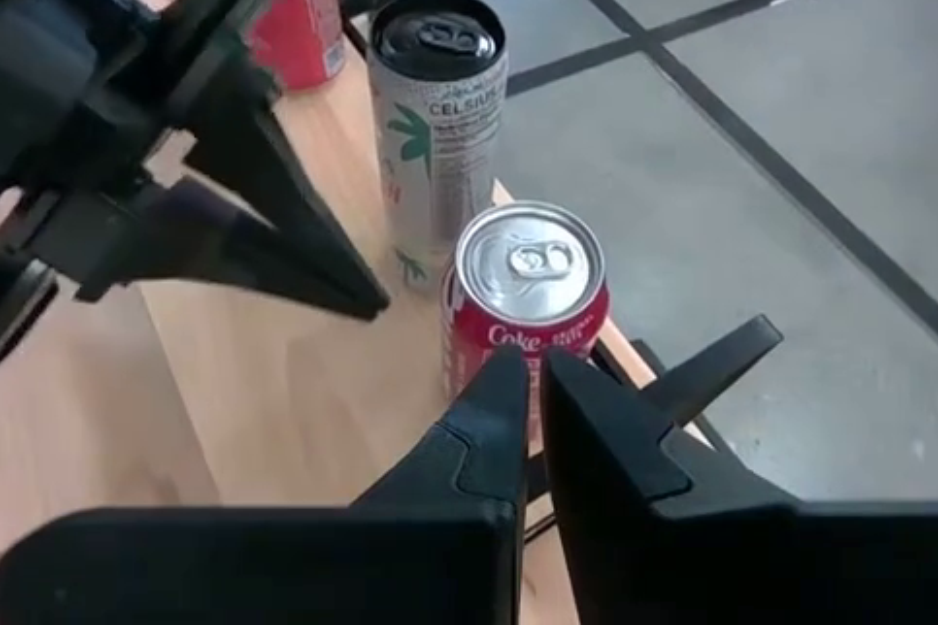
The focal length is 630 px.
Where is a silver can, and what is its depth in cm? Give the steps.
Pixel: (439, 35)
Opposite edges: (377, 141), (496, 141)
Apparent size = 496 - 377 = 119 px
Actual size ~ 4.9 cm
Depth = focal length * actual size / apparent size = 630 * 4.9 / 119 = 25.9 cm
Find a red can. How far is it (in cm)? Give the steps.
Pixel: (525, 296)
Opposite edges: (447, 270), (590, 347)
Apparent size = sqrt((590 - 447)**2 + (347 - 270)**2) = 162 px
Actual size ~ 5.9 cm
Depth = focal length * actual size / apparent size = 630 * 5.9 / 162 = 22.9 cm
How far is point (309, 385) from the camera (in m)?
0.33
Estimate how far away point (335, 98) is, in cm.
43.8
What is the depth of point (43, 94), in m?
0.10
